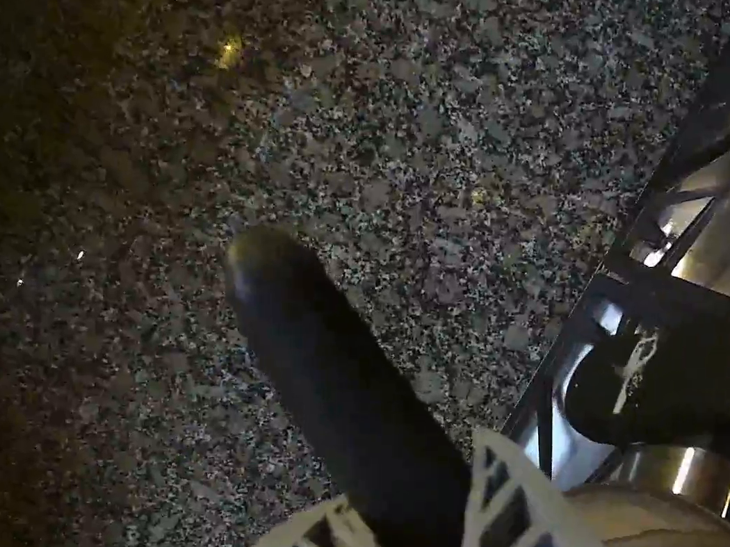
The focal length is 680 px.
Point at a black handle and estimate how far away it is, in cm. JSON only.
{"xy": [379, 441], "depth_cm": 11.1}
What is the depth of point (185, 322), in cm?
52.0
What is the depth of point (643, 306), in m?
0.42
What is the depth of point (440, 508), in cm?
11.0
